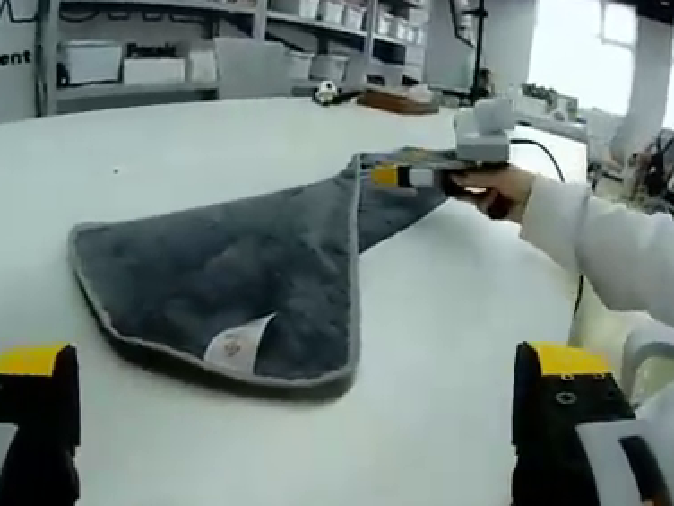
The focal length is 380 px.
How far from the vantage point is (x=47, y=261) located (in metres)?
0.277

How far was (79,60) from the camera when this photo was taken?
1661 mm

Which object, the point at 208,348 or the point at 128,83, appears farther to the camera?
the point at 128,83

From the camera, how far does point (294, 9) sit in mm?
2699

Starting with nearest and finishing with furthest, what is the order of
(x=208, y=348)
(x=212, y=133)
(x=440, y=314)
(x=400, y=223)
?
(x=208, y=348) < (x=440, y=314) < (x=400, y=223) < (x=212, y=133)

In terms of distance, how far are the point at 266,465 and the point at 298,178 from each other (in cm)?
45.8

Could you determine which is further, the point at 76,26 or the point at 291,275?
the point at 76,26

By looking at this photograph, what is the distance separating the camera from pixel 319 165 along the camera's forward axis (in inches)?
25.47

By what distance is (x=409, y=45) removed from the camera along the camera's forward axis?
4.290m

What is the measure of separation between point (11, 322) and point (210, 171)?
39.5 cm

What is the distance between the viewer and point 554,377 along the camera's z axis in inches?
3.63

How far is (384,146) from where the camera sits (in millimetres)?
841

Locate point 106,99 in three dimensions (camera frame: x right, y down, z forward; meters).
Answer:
(-1.685, -1.072, 2.237)

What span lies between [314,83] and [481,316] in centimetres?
315.8

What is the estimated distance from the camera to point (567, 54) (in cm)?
452.0

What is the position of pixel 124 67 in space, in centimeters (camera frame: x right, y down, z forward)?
(-134.4, -113.9, 191.6)

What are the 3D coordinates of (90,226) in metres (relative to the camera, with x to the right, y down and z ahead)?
(-0.247, -0.017, 0.325)

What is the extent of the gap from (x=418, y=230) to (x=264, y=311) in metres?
0.249

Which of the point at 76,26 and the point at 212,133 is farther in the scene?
the point at 76,26

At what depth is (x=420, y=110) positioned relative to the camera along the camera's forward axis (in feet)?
4.820

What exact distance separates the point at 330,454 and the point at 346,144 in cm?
71.7

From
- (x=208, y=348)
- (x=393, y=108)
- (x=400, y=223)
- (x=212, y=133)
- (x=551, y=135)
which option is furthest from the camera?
(x=551, y=135)

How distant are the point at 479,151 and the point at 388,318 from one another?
231 mm
